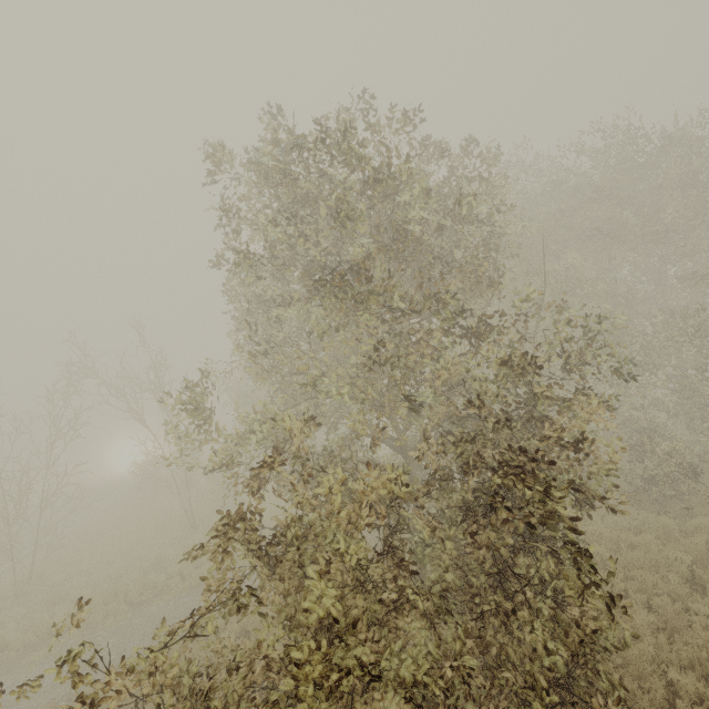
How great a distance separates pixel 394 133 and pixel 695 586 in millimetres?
13062

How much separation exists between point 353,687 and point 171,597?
476 inches

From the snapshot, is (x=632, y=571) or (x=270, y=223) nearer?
(x=270, y=223)

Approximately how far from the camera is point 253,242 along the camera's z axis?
6859mm

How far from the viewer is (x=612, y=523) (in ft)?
39.2

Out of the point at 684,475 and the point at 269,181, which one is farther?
the point at 684,475

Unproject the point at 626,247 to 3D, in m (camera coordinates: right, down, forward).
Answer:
(11.53, -4.53, 15.03)

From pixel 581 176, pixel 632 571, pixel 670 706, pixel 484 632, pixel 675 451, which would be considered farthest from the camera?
pixel 581 176

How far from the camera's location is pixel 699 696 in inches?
253

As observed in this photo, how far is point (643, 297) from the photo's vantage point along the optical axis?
58.2ft

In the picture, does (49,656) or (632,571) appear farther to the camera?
(49,656)

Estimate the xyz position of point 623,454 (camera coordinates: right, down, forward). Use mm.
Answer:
(12172, 4543, 16062)

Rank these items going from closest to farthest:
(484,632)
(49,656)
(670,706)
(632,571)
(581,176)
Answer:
(484,632), (670,706), (632,571), (49,656), (581,176)

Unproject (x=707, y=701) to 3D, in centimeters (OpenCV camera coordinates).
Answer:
(605, 595, 608)

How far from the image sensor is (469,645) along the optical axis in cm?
482

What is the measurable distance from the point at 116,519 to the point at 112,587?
36.8 feet

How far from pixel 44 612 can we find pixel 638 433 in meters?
23.8

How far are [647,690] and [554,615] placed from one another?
4.64 meters

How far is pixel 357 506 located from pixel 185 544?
1644cm

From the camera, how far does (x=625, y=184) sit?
571 inches

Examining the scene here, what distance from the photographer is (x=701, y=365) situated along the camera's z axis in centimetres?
1426

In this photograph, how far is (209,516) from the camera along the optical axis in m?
18.4

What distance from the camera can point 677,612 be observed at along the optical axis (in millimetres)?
7742
